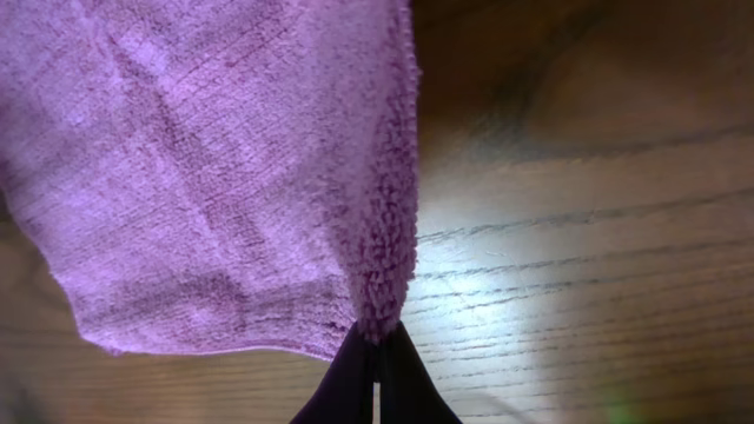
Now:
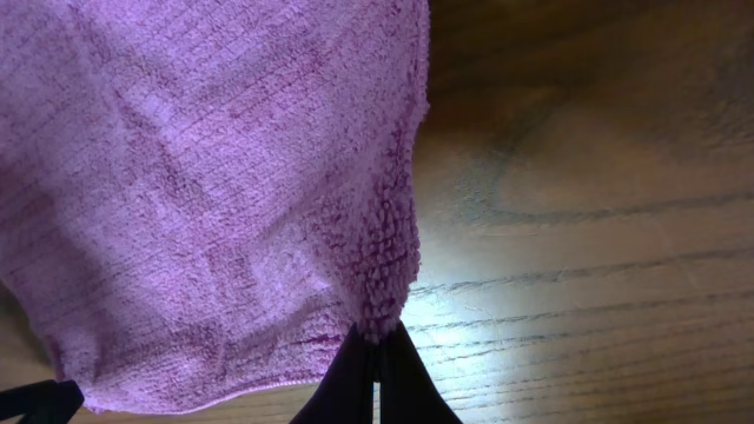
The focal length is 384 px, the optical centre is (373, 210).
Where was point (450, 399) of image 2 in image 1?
[470, 349]
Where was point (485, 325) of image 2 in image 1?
[508, 271]
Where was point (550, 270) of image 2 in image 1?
[581, 211]
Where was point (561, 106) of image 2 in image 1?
[600, 19]
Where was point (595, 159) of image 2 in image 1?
[639, 82]
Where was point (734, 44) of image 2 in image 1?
out of view
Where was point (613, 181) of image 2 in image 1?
[659, 107]
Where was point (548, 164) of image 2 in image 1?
[582, 90]
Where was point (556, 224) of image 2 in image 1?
[590, 159]
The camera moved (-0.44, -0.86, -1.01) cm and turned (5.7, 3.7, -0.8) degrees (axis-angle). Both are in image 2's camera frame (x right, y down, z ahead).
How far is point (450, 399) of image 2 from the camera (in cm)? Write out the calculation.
Match in image 1: (470, 349)
Lens distortion: small
With the camera's turn undone = (470, 349) rotated by (-5.7, -3.7, 0.8) degrees = (445, 393)
Shift in y = 393 - 399 = -6 px, too small to triangulate
Depth by eye ≈ 17.7 cm
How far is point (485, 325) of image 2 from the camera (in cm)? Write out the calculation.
Match in image 1: (508, 271)
Lens distortion: small
With the camera's turn undone = (508, 271) rotated by (-5.7, -3.7, 0.8) degrees = (482, 311)
Shift in y = 311 - 325 = -14 px
Pixels from centre = 311 - 210 = 101 px
Depth = (focal length · move down - pixels from centre · move ahead) / shift = (384 · (-0.86) - 101 · (-1.01)) / (-14) = (-330.24 - (-102.01)) / (-14) = -228.23 / (-14) = 16.3 cm
